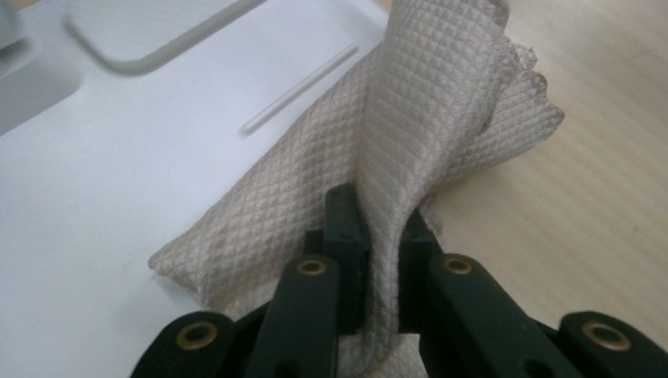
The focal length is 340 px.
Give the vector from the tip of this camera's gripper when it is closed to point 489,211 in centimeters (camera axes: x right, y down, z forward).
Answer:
(5.0, 0.0, 1.6)

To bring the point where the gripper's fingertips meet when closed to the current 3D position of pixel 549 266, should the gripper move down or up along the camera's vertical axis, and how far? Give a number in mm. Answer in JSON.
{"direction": "down", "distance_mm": 20}

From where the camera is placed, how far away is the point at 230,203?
3.33 inches

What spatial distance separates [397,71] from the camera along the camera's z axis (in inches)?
3.38

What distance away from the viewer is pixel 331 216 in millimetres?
83

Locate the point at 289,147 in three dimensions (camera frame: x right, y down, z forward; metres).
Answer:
(-0.012, -0.011, 0.091)

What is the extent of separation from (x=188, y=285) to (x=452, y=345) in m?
0.058

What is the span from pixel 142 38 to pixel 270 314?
4.09 inches

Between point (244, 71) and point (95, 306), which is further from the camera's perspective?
point (244, 71)

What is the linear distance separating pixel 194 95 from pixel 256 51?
27 millimetres

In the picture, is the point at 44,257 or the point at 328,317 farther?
the point at 44,257

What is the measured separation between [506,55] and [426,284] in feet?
0.185

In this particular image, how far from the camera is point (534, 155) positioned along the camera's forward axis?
0.459 ft

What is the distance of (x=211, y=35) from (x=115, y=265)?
0.270 ft

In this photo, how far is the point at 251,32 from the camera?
0.124 metres

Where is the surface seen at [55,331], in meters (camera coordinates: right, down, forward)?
(-0.071, 0.036, 0.087)

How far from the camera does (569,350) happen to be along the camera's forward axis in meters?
0.055

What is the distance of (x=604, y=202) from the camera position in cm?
13.6

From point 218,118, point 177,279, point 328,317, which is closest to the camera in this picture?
point 328,317

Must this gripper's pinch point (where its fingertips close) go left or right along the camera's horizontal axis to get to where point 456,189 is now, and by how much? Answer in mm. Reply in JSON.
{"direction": "right", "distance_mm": 38}

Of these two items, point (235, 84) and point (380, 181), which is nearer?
point (380, 181)

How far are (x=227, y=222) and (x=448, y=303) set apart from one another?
0.171 feet

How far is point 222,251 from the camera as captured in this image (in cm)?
8.0

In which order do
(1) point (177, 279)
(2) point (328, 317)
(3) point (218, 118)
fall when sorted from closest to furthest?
(2) point (328, 317)
(1) point (177, 279)
(3) point (218, 118)

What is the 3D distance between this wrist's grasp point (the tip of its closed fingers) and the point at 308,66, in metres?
0.056

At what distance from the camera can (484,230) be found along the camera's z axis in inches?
4.94

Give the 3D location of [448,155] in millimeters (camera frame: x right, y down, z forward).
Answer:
(27, -8, 81)
